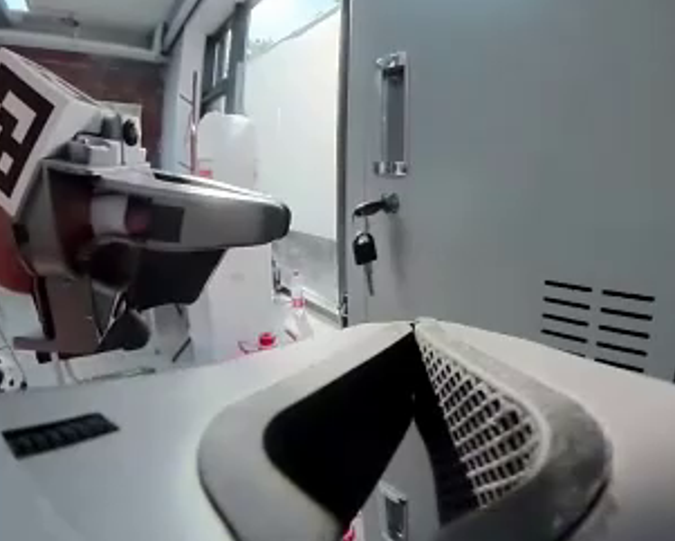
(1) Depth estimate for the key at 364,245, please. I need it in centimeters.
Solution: 29.8 cm or so.
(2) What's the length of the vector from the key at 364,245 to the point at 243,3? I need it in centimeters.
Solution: Straight line: 320.1 cm.
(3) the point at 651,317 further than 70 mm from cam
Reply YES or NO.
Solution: YES
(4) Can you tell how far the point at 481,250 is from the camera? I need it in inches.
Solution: 8.8 in.
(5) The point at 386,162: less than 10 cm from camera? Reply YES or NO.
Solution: NO
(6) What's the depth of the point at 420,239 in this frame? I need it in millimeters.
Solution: Estimated at 268 mm.
